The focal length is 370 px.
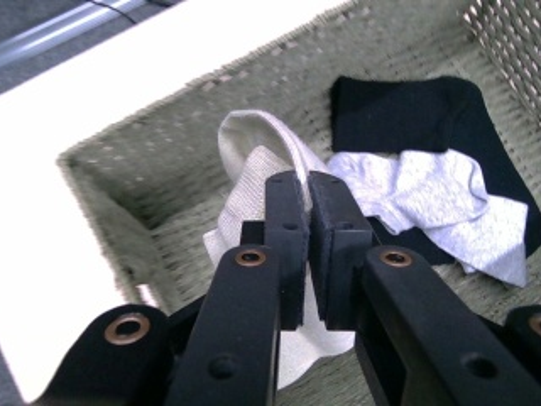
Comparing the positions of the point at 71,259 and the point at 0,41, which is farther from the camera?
the point at 0,41

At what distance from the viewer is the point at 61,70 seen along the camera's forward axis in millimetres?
366

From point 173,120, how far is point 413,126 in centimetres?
21.8

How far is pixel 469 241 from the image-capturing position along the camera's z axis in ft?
0.991

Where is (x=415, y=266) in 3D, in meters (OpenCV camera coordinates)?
(0.029, 0.013, 0.073)

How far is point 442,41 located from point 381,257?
36.9 centimetres

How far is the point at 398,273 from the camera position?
0.234ft

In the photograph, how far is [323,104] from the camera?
0.353 m

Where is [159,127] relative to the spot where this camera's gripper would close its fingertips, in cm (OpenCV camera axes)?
(-8.9, -5.5, 14.7)

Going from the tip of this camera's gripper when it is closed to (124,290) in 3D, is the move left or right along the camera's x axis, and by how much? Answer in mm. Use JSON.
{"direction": "left", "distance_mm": 96}

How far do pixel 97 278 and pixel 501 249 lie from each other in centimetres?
35.2

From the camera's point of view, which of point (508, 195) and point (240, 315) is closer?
point (240, 315)

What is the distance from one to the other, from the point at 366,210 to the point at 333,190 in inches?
8.35

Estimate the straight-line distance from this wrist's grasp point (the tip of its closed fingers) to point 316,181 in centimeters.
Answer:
1.0

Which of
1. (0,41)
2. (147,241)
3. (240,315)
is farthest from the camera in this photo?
(0,41)

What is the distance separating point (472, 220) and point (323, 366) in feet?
0.578

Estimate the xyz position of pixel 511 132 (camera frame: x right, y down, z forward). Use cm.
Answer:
(23.3, -6.8, 34.7)

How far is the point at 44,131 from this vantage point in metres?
0.355

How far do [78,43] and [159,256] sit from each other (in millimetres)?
1065

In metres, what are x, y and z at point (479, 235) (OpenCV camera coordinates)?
(0.175, 0.028, 0.303)

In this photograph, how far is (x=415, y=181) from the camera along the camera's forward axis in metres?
0.325

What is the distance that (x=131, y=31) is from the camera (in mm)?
373

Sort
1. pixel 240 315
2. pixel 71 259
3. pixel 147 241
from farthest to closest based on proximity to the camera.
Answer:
1. pixel 71 259
2. pixel 147 241
3. pixel 240 315

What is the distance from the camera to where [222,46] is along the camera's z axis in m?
0.369

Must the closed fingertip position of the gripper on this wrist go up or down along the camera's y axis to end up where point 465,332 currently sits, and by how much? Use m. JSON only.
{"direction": "down", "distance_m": 0.018}

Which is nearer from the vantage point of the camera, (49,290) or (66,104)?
(49,290)

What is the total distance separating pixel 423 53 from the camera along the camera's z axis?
363mm
